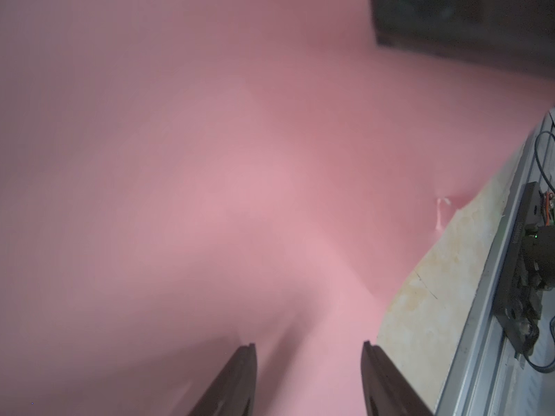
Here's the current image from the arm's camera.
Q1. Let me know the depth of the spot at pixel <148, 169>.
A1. 9.3 centimeters or so.

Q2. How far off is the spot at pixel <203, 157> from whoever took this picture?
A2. It's about 10.0 centimeters away.

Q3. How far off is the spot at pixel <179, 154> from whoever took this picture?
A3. The depth is 9.7 centimeters.

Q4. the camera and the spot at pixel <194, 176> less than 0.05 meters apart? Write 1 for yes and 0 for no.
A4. 0

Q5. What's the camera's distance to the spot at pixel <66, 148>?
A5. The depth is 8.4 centimeters.

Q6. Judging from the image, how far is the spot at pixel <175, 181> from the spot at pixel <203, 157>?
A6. The distance is about 1.4 centimeters.

